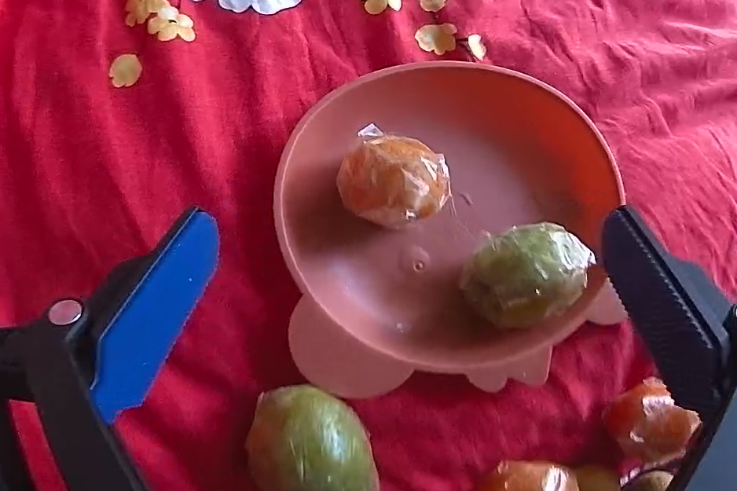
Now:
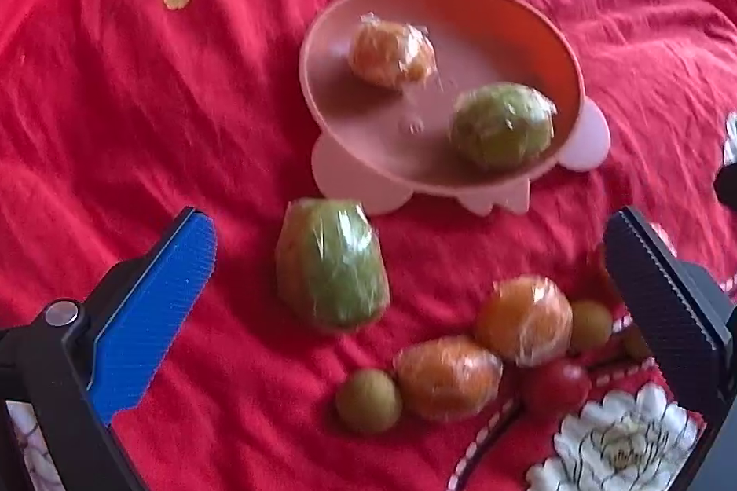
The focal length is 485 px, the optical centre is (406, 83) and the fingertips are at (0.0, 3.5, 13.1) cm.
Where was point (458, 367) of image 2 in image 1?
out of view
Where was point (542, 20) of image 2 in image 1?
[581, 117]
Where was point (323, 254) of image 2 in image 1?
[303, 473]
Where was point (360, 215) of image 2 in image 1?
[347, 417]
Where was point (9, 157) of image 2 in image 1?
out of view
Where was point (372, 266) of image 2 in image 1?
[361, 477]
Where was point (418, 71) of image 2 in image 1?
[428, 208]
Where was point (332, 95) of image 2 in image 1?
[316, 232]
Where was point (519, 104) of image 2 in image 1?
[552, 262]
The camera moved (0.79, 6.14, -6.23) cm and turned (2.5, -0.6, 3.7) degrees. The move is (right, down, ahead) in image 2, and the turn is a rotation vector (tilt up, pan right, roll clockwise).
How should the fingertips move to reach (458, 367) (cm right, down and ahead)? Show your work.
Same point in image 1: out of view, so can't triangulate
Depth by eye ≈ 15.7 cm
Right of the camera ≈ 1.9 cm
Down from the camera ≈ 10.5 cm
From the fingertips = (right, down, depth) - fingertips = (1.9, 10.5, 15.7) - (0.0, 3.5, 13.1) = (1.9, 7.0, 2.6) cm
Is that point where the fingertips would close? no
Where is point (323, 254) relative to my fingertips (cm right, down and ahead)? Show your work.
Same point in image 1: (303, 473)
Lens distortion: too large to triangulate
Depth by eye ≈ 16.6 cm
Right of the camera ≈ -3.0 cm
Down from the camera ≈ 6.2 cm
From the fingertips = (right, down, depth) - fingertips = (-3.0, 6.2, 16.6) - (0.0, 3.5, 13.1) = (-3.0, 2.7, 3.5) cm
Is that point where the fingertips would close? no
